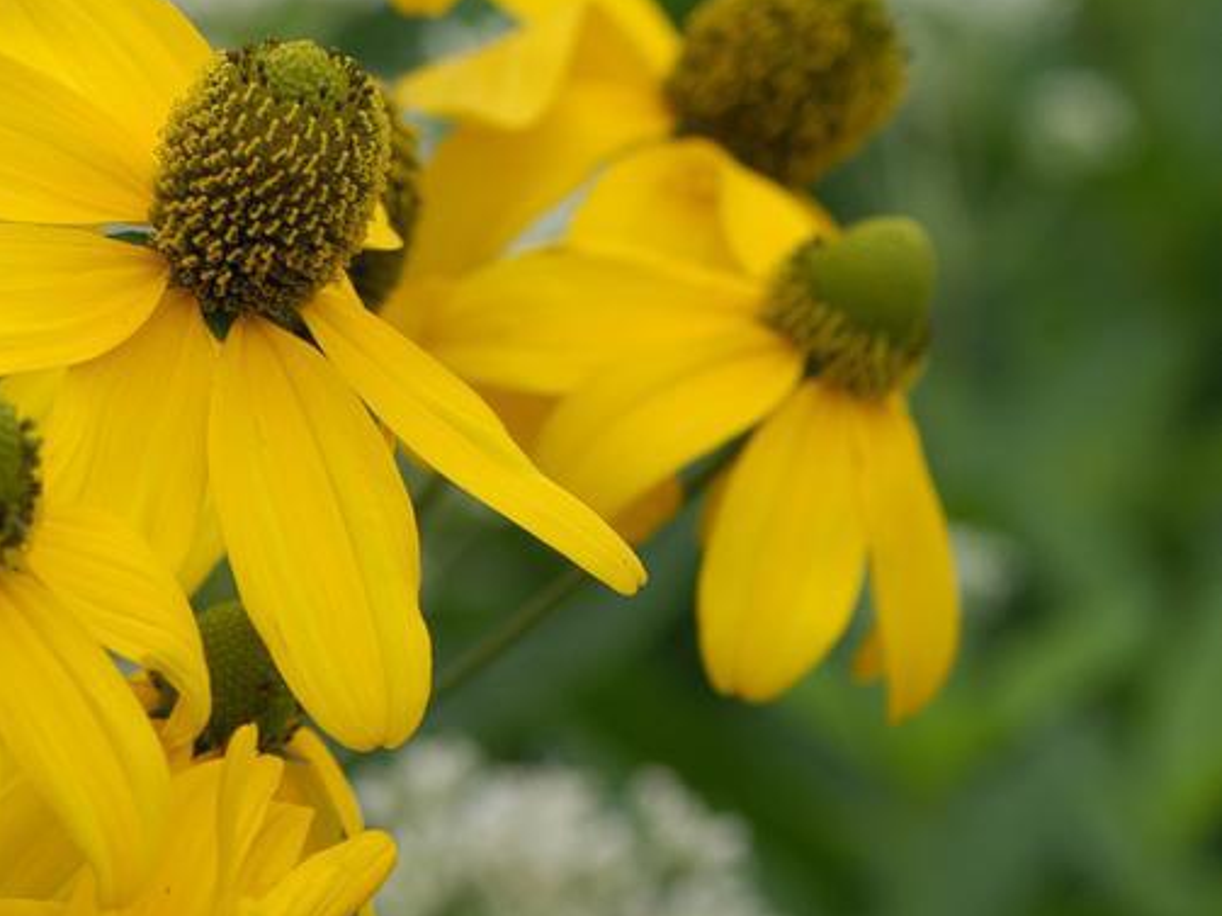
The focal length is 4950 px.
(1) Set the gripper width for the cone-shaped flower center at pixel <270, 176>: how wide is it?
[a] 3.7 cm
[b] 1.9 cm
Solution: b
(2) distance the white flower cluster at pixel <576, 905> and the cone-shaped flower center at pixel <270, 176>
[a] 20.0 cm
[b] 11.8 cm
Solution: a
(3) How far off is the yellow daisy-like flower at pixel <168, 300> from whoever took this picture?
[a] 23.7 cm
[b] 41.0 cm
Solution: b
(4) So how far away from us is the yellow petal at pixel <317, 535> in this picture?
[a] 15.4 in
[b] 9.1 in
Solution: a
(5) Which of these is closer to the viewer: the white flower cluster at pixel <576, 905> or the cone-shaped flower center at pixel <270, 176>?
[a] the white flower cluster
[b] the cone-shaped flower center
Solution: b
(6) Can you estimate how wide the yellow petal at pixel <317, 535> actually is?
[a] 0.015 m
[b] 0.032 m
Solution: a
